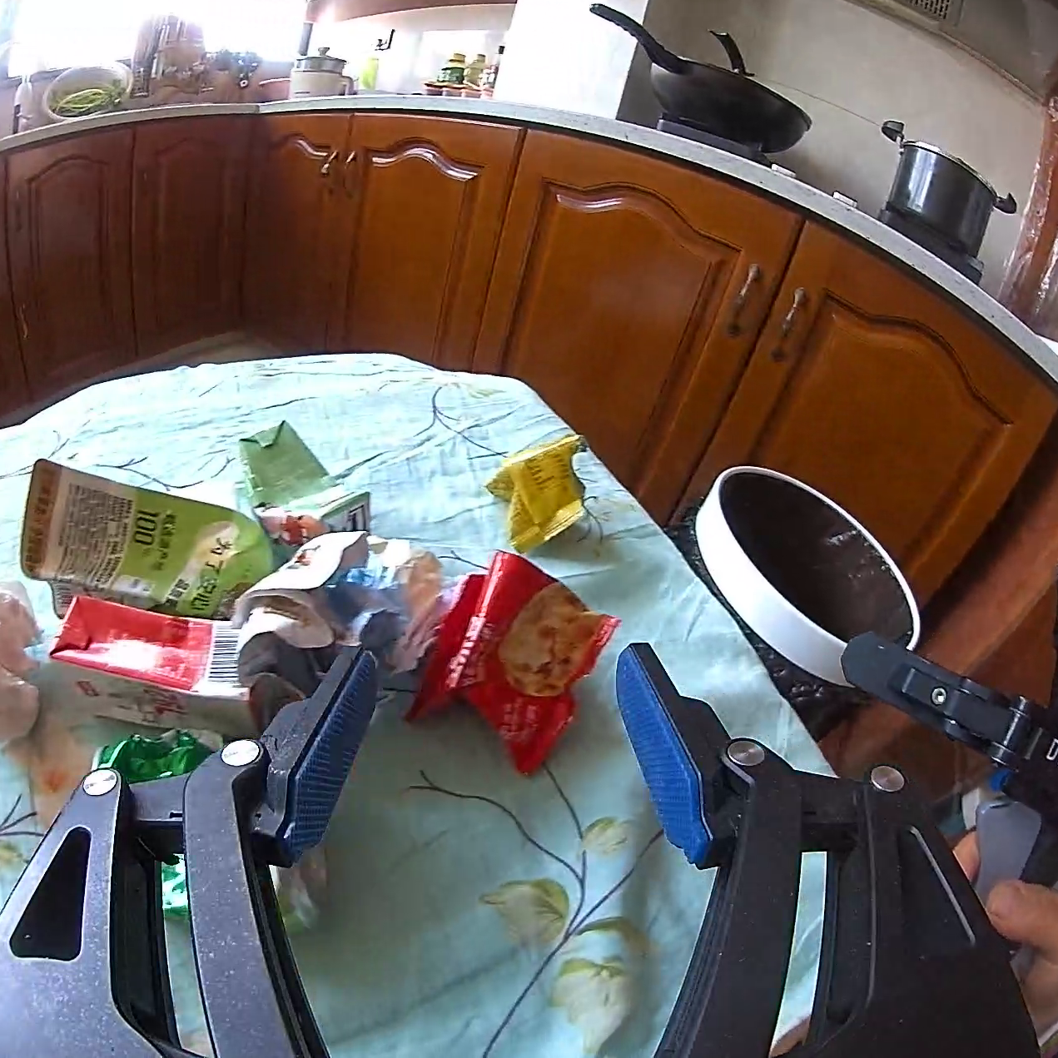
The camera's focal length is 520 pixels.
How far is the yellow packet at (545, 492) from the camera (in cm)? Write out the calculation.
Actual size ≈ 5.1 cm
Edge pixels: (527, 448), (562, 532)
Size in pixels = √((562 − 527)² + (532 − 448)²) = 91 px
Distance = focal length × actual size / size in pixels = 520 × 5.1 / 91 = 29.1 cm
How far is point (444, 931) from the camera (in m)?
0.137
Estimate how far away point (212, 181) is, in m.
1.019
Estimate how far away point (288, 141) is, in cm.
95.9
